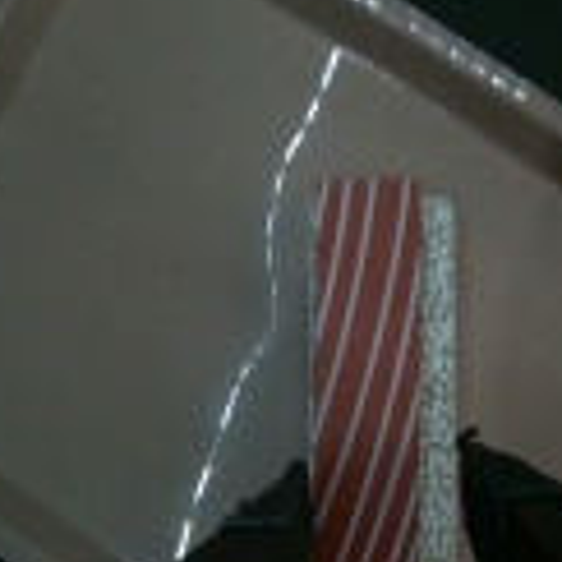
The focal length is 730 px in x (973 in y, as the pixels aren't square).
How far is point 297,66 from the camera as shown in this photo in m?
0.212

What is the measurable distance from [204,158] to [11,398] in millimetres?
74

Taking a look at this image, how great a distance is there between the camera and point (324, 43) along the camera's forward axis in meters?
0.211

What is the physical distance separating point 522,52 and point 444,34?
0.081ft

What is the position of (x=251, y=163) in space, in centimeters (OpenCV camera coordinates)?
(-0.8, -2.5, 21.0)

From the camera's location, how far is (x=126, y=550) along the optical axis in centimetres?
20.0

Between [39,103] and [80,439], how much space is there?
7.3cm

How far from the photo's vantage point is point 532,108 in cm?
19.6

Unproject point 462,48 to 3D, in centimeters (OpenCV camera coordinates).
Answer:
(5.1, -4.8, 20.0)

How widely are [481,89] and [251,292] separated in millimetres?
77

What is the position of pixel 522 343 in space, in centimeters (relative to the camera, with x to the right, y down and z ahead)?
(6.7, 1.3, 19.5)

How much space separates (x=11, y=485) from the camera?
0.672 ft

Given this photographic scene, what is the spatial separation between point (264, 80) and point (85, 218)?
2.30 inches

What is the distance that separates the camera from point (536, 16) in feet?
0.678

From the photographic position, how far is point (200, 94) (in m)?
0.214

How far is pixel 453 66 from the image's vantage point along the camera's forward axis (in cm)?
20.1

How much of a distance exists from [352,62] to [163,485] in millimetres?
104

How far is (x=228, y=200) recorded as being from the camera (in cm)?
20.9
